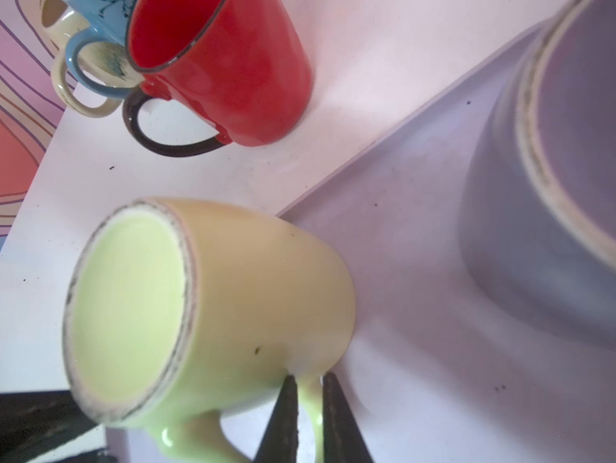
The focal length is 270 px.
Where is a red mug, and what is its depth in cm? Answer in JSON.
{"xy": [215, 53], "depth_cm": 13.1}
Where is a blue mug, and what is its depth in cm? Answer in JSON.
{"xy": [112, 18], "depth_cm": 17.4}
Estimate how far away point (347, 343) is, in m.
0.141
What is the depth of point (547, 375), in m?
0.108
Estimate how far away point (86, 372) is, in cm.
7.5
